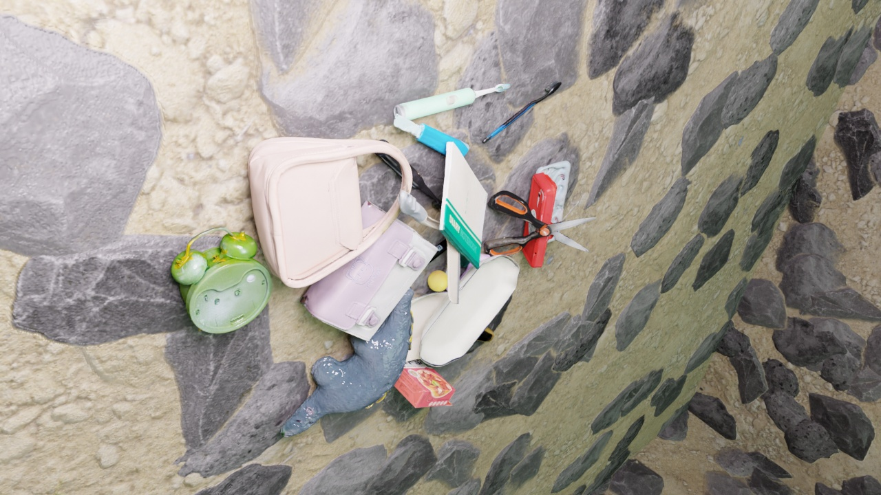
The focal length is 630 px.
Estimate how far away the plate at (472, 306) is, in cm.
124.4
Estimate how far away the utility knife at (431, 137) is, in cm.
97.8
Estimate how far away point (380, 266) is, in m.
0.965
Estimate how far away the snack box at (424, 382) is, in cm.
127.9
